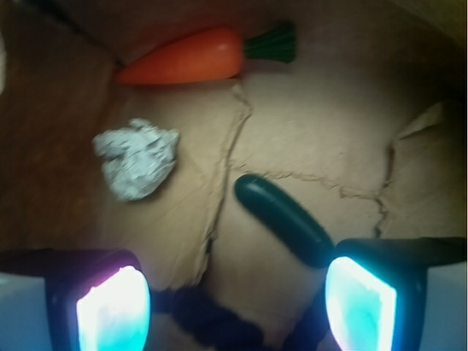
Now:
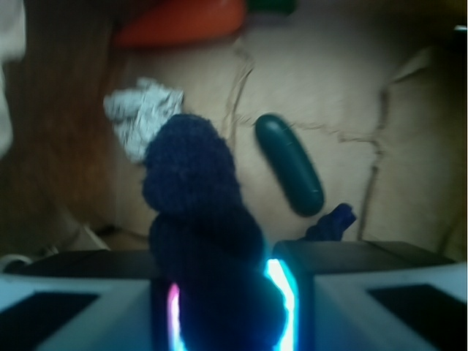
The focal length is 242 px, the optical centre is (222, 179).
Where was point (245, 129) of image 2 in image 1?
[238, 175]
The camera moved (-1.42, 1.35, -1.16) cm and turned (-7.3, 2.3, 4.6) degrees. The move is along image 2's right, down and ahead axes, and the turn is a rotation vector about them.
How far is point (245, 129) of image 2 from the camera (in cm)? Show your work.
In image 1: (238, 175)
Lens distortion: small
Without the rotation = (238, 175) rotated by (7.3, -2.3, -4.6) degrees = (227, 143)
Disparity in x = 227 - 245 = -18 px
Pixels from centre = 227 - 222 = 5 px
Depth = (focal length * move right - pixels from centre * move ahead) / disparity = (242 * (-1.42) - 5 * (-1.16)) / (-18) = (-343.64 - (-5.8)) / (-18) = -337.84 / (-18) = 18.8 cm
